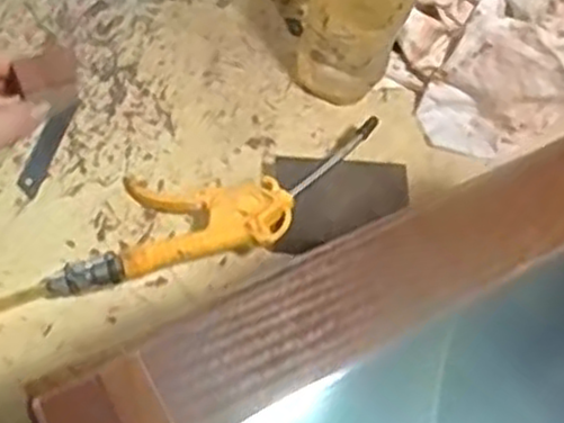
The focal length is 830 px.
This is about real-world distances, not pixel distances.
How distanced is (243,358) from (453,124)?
404mm

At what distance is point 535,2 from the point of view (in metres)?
0.671

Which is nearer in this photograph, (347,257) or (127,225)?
(347,257)

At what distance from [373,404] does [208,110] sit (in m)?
0.259

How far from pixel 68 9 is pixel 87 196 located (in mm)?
183

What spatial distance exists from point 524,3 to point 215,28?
251mm

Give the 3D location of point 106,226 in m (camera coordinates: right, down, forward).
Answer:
(-0.129, 0.011, 0.603)

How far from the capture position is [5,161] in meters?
0.612

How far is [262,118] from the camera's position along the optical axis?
66.6 cm

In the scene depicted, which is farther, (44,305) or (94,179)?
(94,179)

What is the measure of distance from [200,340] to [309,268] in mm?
56

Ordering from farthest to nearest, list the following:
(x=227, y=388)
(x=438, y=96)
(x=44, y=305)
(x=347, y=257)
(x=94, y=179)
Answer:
1. (x=438, y=96)
2. (x=94, y=179)
3. (x=44, y=305)
4. (x=347, y=257)
5. (x=227, y=388)

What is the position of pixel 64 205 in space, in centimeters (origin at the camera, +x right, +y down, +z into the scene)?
(-16.1, -0.4, 60.6)

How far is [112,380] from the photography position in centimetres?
32.3

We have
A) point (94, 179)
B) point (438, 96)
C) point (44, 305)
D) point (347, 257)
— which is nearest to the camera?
point (347, 257)

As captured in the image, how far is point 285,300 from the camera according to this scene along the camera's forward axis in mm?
349

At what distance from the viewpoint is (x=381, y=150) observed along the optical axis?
0.668 m

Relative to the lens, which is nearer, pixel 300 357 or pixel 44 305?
pixel 300 357

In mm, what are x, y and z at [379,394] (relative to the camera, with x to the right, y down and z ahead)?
(66, 125, 581)

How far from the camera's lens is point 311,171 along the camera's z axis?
61.9 centimetres

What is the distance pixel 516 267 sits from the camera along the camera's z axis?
37.0 cm

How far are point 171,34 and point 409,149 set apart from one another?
0.219 meters

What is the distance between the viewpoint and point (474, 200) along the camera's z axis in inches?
15.20
